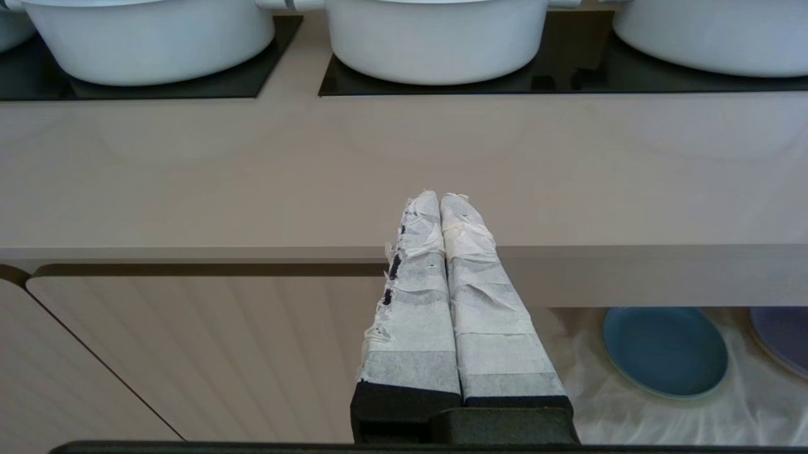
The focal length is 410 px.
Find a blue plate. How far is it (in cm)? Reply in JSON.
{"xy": [665, 349], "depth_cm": 71.0}
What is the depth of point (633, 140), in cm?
44.3
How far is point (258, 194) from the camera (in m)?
0.378
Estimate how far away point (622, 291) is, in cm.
37.2
